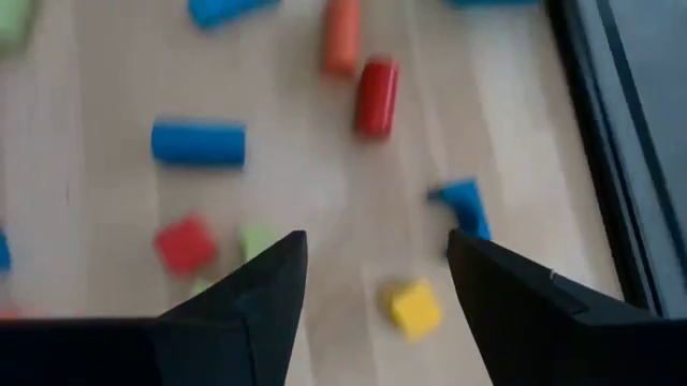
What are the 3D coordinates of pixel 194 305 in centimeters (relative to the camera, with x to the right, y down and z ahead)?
(-2.7, 2.0, 6.2)

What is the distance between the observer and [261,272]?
75mm

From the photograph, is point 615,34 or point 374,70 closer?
point 374,70

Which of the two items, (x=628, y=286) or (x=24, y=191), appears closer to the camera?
(x=24, y=191)

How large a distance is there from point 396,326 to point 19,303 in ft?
0.86

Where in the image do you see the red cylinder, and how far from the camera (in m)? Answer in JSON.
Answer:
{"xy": [375, 97], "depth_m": 0.275}

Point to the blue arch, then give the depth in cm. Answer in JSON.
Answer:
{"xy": [463, 204], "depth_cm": 27.6}

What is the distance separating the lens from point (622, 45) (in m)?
0.36

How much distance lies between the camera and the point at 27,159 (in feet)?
0.80

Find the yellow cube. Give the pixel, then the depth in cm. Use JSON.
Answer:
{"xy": [413, 306], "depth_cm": 24.8}

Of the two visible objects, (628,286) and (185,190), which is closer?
(185,190)

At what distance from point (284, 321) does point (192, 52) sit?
0.886 ft

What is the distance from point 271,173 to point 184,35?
0.14 m

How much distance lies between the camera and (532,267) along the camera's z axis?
0.08 meters

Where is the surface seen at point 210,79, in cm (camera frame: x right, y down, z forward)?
(-10.7, -9.2, 27.9)

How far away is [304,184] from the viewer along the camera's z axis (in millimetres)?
279

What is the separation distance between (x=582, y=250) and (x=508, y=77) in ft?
0.58

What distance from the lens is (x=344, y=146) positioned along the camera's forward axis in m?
0.29

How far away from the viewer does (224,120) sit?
0.28m

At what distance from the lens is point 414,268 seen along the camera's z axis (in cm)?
28.4
